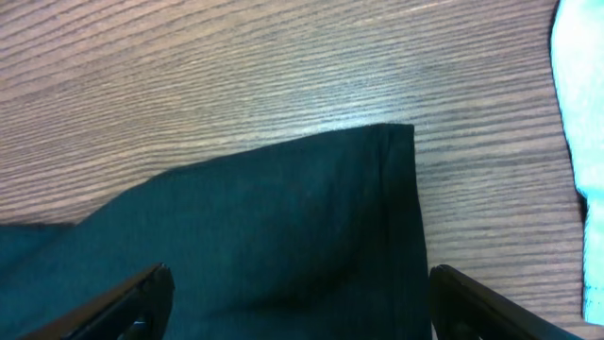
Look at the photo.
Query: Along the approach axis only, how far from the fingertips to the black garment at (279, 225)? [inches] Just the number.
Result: 2.6
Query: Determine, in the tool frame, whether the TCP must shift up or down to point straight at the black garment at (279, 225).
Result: down
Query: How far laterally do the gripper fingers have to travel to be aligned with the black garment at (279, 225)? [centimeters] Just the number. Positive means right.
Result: -1.1
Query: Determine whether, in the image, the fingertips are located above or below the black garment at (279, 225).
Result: below
